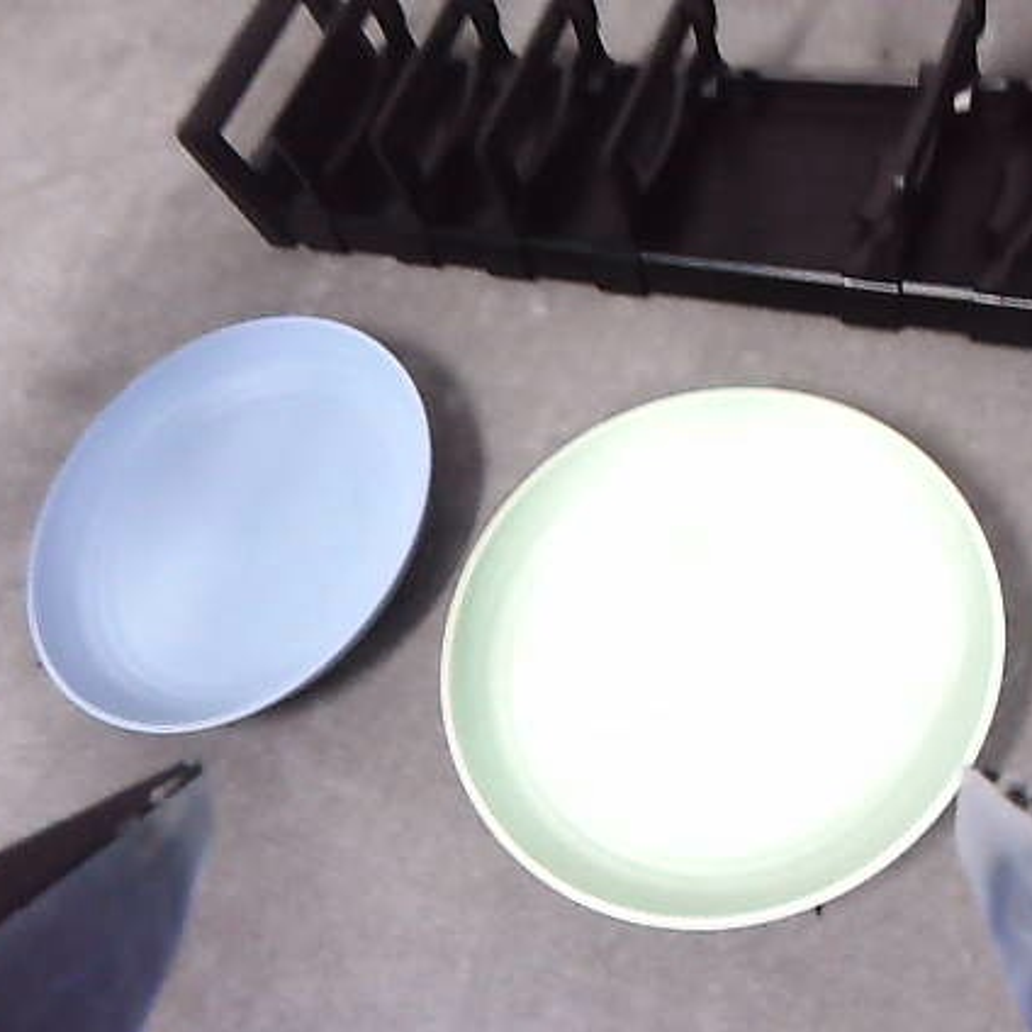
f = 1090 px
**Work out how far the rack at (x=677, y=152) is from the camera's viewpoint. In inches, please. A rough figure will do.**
19

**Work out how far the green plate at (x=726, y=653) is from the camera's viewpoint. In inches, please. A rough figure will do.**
16

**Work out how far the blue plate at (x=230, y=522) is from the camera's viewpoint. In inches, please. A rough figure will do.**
20

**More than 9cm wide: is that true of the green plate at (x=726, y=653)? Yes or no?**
yes

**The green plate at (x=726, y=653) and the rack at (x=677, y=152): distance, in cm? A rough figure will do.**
24

